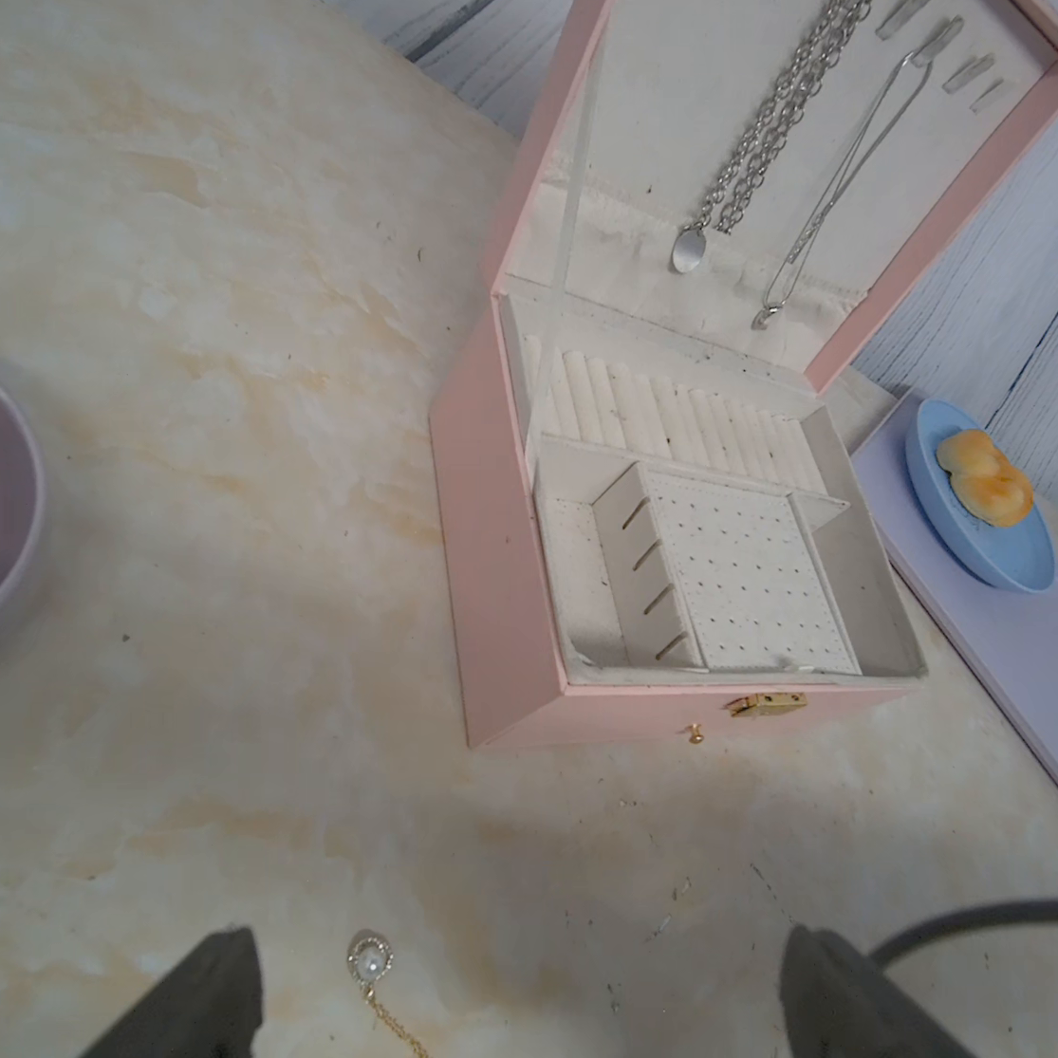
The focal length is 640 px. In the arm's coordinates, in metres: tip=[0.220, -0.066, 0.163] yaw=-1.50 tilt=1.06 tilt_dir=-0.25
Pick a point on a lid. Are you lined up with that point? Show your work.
Lid: pixel (661, 76)
Going straight down, the gripper lands at: (276, 953)
Error right in the picture ≈ 0.064 m
Error up in the picture ≈ 0.277 m
Picture right, in the arm's axes = (cos(yaw), sin(yaw)) = (cos(-1.50), sin(-1.50)) = (0.071, -0.997)
Picture up, in the arm's axes = (-sin(yaw), cos(yaw)) = (0.997, 0.071)
Move = error right * picture right + error up * picture up = 0.064 * (0.071, -0.997) + 0.277 * (0.997, 0.071) = (0.281, -0.044) m
Goal = tip + move = (0.220, -0.066) + (0.281, -0.044) = (0.501, -0.110) m
Distance to move = sqrt(0.281^2 + (-0.044)^2) = 0.284 m
Lined up (within 0.02 m)? 0.284 >= 0.02, so no
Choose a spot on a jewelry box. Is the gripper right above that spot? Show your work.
Jewelry box: pixel (769, 143)
Going straight down, the gripper lands at: (276, 953)
Error right in the picture ≈ 0.126 m
Error up in the picture ≈ 0.290 m
Picture right, in the arm's axes = (cos(yaw), sin(yaw)) = (cos(-1.50), sin(-1.50)) = (0.071, -0.997)
Picture up, in the arm's axes = (-sin(yaw), cos(yaw)) = (0.997, 0.071)
Move = error right * picture right + error up * picture up = 0.126 * (0.071, -0.997) + 0.290 * (0.997, 0.071) = (0.298, -0.105) m
Goal = tip + move = (0.220, -0.066) + (0.298, -0.105) = (0.518, -0.171) m
Distance to move = sqrt(0.298^2 + (-0.105)^2) = 0.316 m
Lined up (within 0.02 m)? 0.316 >= 0.02, so no
